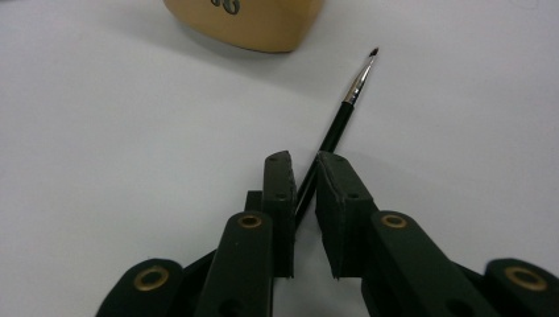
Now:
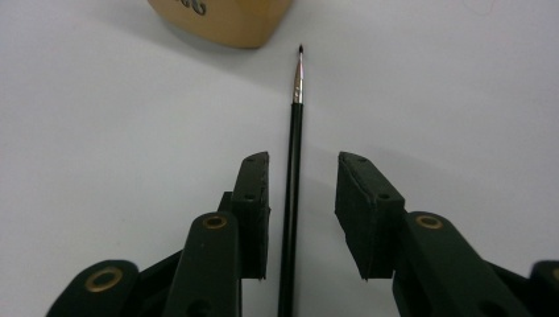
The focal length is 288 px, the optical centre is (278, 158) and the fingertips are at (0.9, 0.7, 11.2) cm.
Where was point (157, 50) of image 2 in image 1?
[177, 59]
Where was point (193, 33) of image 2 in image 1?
[218, 38]
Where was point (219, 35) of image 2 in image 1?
[251, 37]
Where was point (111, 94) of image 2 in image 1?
[125, 108]
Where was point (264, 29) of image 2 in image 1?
[300, 30]
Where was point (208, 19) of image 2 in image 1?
[241, 19]
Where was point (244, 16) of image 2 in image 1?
[282, 14]
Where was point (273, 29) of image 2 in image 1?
[306, 31]
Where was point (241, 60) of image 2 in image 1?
[273, 65]
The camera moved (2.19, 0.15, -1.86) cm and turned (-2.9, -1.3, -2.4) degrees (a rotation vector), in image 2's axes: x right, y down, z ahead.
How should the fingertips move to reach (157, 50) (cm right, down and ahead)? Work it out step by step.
Same point in image 1: (177, 59)
Lens distortion: small
Corrected for the turn = (177, 59) rotated by (2.9, 1.3, 2.4) degrees = (187, 39)
Disparity in x = 187 - 157 = 30 px
Pixels from centre = 187 - 278 = -91 px
Depth = (focal length * move right - pixels from centre * move ahead) / disparity = (288 * 2.19 - (-91) * (-1.86)) / 30 = (630.72 - 169.26) / 30 = 461.46 / 30 = 15.4 cm
Right of the camera = (x - centre x) * depth / focal length = (157 - 278) * 15.4 / 288 = -6.5 cm
Down from the camera = (y - centre y) * depth / focal length = (50 - 158) * 15.4 / 288 = -5.8 cm
From the fingertips = (right, down, depth) - fingertips = (-6.5, -5.8, 15.4) - (0.9, 0.7, 11.2) = (-7.4, -6.5, 4.2) cm
Between the fingers? no
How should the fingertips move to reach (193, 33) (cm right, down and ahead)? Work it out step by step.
Same point in image 1: (218, 38)
Lens distortion: small
Corrected for the turn = (218, 38) rotated by (2.9, 1.3, 2.4) degrees = (229, 19)
Disparity in x = 229 - 193 = 36 px
Pixels from centre = 229 - 278 = -49 px
Depth = (focal length * move right - pixels from centre * move ahead) / disparity = (288 * 2.19 - (-49) * (-1.86)) / 36 = (630.72 - 91.14) / 36 = 539.58 / 36 = 15.0 cm
Right of the camera = (x - centre x) * depth / focal length = (193 - 278) * 15.0 / 288 = -4.4 cm
Down from the camera = (y - centre y) * depth / focal length = (33 - 158) * 15.0 / 288 = -6.5 cm
From the fingertips = (right, down, depth) - fingertips = (-4.4, -6.5, 15.0) - (0.9, 0.7, 11.2) = (-5.3, -7.2, 3.8) cm
Between the fingers? no
